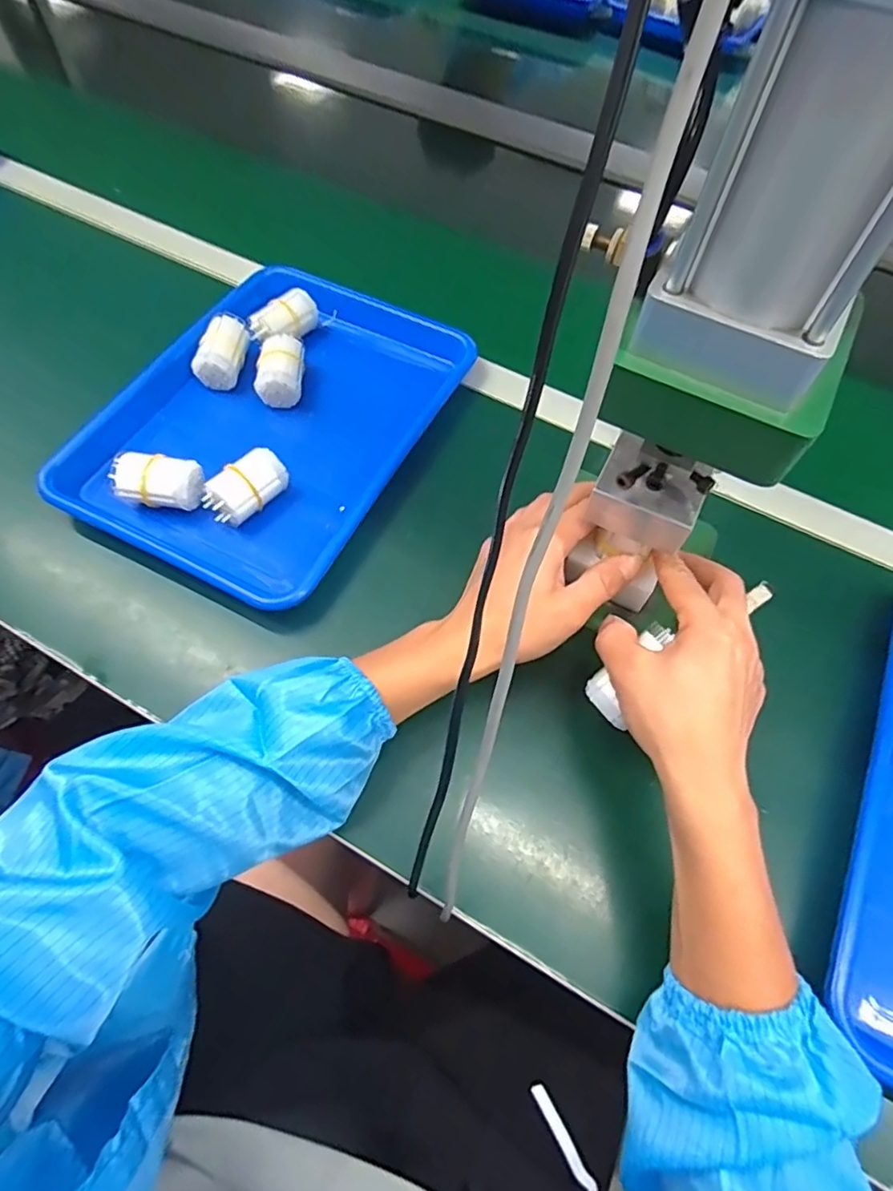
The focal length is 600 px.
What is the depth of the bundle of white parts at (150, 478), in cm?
46.9
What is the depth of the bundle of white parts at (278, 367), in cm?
54.1
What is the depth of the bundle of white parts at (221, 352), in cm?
55.1
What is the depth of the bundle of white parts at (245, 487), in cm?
47.4
